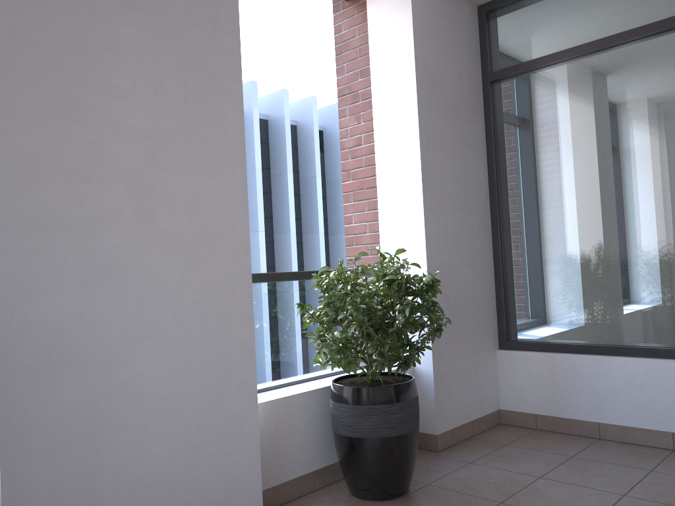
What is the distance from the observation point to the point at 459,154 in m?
3.80

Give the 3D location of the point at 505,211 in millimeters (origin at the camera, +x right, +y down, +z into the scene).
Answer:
(1147, -286, 3997)

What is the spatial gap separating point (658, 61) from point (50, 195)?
3.24 m

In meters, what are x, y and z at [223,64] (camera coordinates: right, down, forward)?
(-0.49, -0.80, 2.50)

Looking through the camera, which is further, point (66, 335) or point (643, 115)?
point (643, 115)

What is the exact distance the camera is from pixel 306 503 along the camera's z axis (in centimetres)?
276

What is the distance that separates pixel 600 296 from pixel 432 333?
4.78 feet

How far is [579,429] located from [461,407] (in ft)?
2.39

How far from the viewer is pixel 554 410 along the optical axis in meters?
3.71

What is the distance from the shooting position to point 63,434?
1936mm

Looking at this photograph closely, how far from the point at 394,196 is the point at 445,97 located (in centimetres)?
73

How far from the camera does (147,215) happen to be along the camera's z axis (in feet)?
7.22

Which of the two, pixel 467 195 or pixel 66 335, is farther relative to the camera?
pixel 467 195

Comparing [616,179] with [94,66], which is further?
[616,179]

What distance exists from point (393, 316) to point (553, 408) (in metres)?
1.43

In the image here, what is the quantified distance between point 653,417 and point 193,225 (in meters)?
2.76

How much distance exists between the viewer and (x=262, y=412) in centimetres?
271

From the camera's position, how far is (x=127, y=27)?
219cm

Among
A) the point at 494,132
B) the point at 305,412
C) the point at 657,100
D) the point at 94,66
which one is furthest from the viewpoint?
the point at 494,132

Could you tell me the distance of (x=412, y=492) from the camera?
2833mm

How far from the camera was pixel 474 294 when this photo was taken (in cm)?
383

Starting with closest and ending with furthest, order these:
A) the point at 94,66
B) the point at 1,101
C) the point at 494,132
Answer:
the point at 1,101 → the point at 94,66 → the point at 494,132

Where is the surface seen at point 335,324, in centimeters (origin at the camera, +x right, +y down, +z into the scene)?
(-1, 34, 280)
